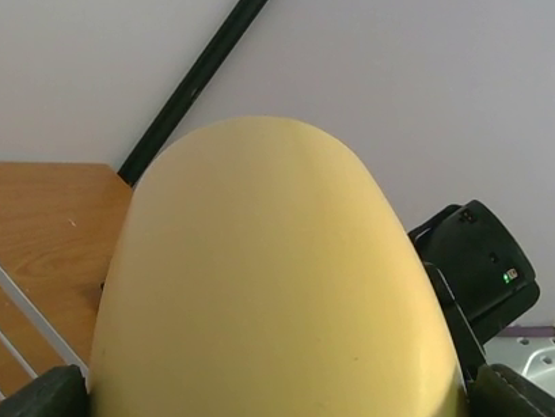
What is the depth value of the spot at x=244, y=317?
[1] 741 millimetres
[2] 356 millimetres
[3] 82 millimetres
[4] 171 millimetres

3

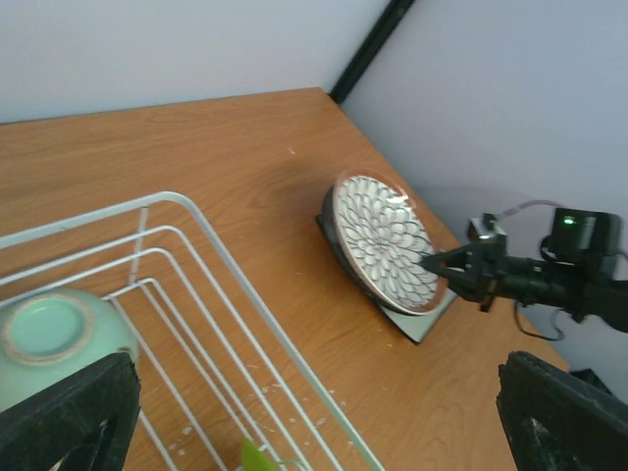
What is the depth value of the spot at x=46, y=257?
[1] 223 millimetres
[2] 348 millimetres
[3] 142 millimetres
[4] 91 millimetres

2

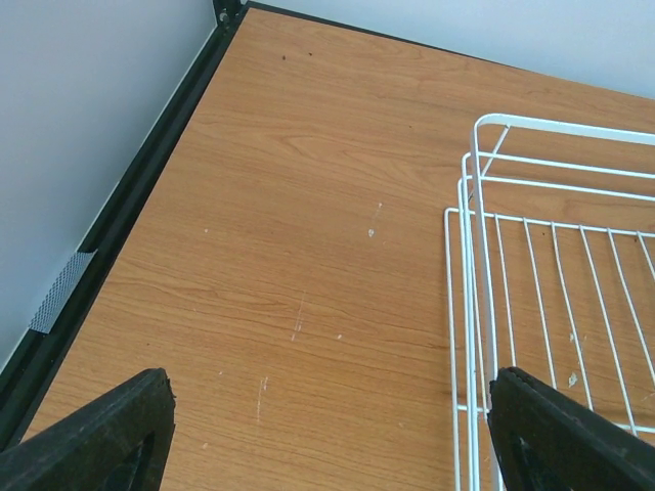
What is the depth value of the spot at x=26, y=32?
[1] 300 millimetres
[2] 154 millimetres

1

